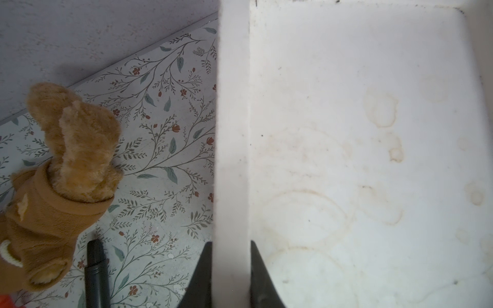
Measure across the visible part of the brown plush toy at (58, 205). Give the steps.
Physical size: about 23.6 cm
Edge pixels: (39, 290), (82, 102)
Apparent size = sqrt((82 - 39)^2 + (290 - 102)^2) = 193 px
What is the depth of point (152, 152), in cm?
33.8
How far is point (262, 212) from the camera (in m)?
0.108
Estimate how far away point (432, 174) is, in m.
0.111
